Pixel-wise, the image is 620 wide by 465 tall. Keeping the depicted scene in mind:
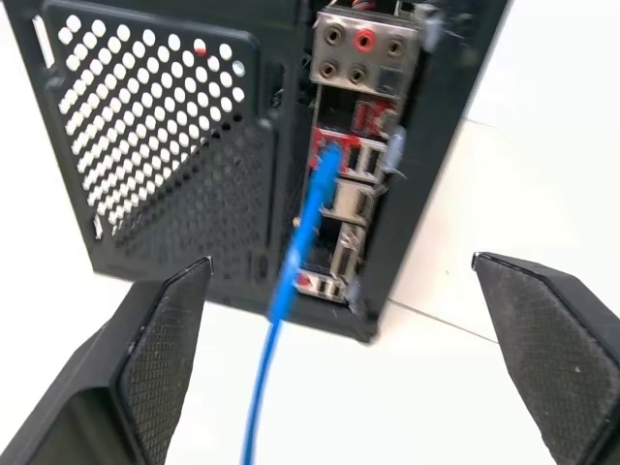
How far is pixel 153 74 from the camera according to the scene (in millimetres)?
162

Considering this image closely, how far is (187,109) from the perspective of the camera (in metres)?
0.171

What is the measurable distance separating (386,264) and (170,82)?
0.453ft

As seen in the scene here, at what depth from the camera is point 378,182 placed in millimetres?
178

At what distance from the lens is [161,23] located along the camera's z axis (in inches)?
5.86

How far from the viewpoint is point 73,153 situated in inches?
7.76

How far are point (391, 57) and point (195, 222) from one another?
0.131m

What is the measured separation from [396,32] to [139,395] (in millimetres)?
138

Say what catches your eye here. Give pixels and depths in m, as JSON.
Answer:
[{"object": "port", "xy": [353, 158], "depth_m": 0.173}]

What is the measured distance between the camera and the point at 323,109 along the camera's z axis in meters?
0.162

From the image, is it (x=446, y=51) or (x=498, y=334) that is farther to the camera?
(x=446, y=51)

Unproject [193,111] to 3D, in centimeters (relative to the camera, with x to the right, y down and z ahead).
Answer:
(-5.0, -5.4, 17.0)

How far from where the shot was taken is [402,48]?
5.54 inches

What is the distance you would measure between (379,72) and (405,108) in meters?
0.019

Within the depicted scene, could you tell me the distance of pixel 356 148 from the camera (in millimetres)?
169

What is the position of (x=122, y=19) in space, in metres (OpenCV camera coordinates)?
(-0.073, -0.085, 0.151)

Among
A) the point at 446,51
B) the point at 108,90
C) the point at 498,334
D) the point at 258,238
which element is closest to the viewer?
the point at 498,334

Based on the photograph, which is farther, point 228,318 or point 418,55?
point 228,318
